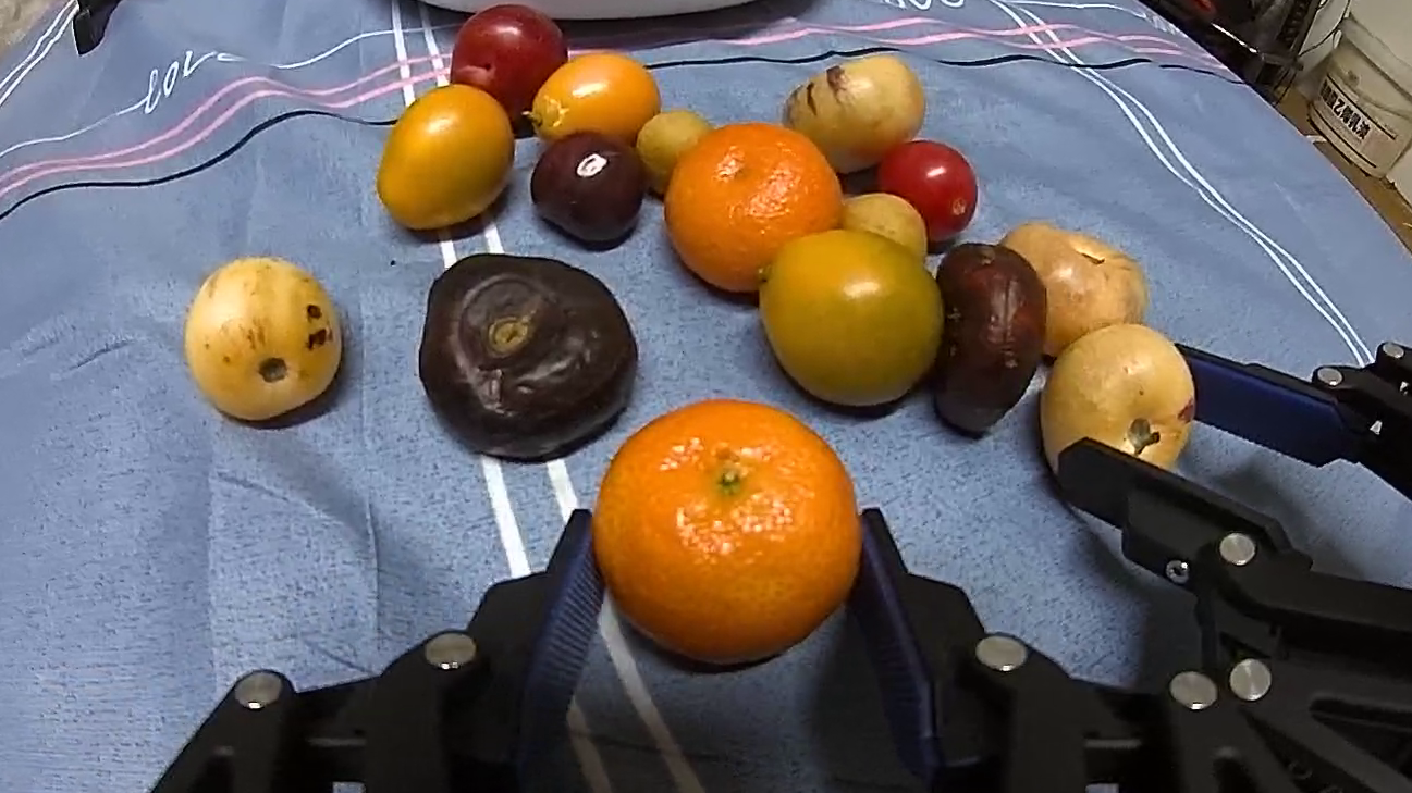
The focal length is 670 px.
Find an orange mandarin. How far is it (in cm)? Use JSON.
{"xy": [725, 529], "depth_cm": 9.5}
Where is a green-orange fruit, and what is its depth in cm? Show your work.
Position in the image: (851, 317)
Edge pixels: (833, 228), (872, 406)
Size in pixels = sqrt((872 - 833)^2 + (406 - 228)^2) = 182 px
True size ≈ 3.9 cm
Distance from the camera = focal length * true size / size in pixels = 670 * 3.9 / 182 = 14.4 cm
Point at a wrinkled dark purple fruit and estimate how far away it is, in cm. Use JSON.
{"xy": [527, 354], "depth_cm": 12.9}
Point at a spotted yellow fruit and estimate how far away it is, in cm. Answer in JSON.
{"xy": [264, 336], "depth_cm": 11.8}
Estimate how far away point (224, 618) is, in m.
0.098
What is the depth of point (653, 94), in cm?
19.2
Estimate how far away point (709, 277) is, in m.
0.165
